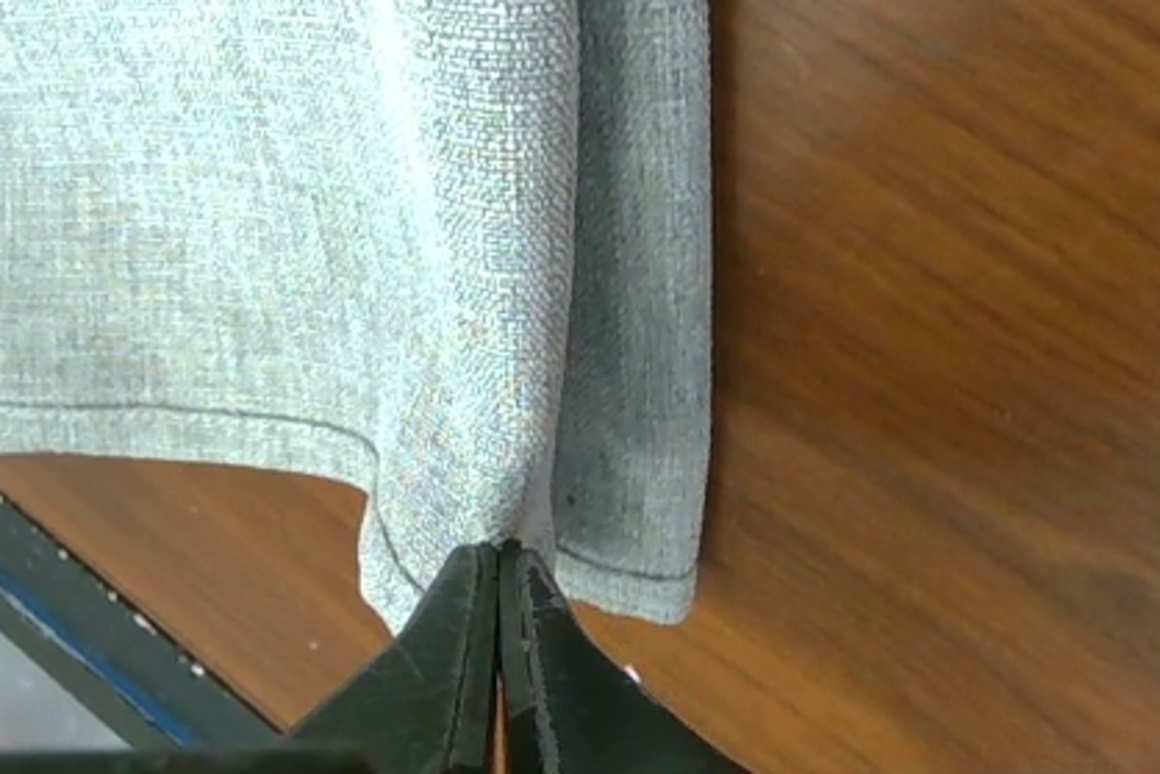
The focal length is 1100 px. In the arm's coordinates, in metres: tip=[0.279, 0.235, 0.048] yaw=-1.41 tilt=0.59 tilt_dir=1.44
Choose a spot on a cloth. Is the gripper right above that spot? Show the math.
Cloth: at (159, 104)
Spot straight below the gripper: (606, 442)
Error right in the image: about -0.092 m
Error up in the image: about 0.031 m
Image right, in the arm's axes = (cos(yaw), sin(yaw)) = (cos(-1.41), sin(-1.41)) = (0.160, -0.987)
Image up, in the arm's axes = (-sin(yaw), cos(yaw)) = (0.987, 0.160)
Move = error right * image right + error up * image up = -0.092 * (0.160, -0.987) + 0.031 * (0.987, 0.160) = (0.016, 0.096) m
New position = tip + move = (0.279, 0.235) + (0.016, 0.096) = (0.295, 0.331) m
Distance to move = sqrt(0.016^2 + 0.096^2) = 0.097 m
Lined up (within 0.02 m)? 0.097 >= 0.02, so no
